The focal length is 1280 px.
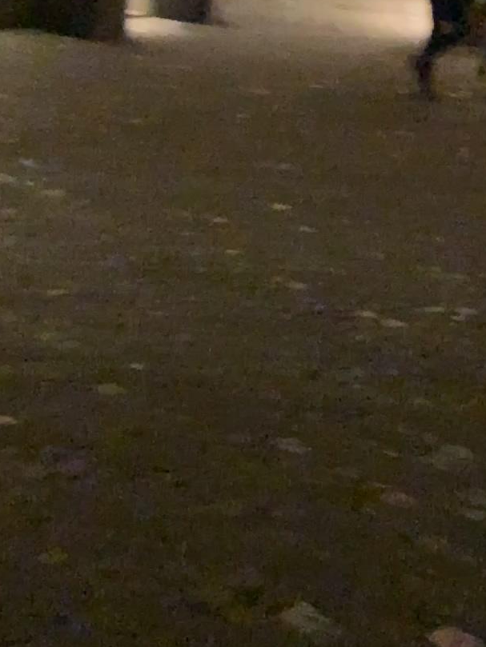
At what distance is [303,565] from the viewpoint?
9.23 feet

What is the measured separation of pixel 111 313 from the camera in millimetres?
4327

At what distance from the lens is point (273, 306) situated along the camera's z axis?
15.0 feet

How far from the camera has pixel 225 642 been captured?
8.18 ft

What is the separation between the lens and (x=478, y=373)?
162 inches

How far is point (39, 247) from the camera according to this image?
195 inches

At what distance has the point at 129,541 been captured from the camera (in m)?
2.84

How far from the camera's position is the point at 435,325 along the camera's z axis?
454 centimetres

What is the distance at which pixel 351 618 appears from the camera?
263 cm
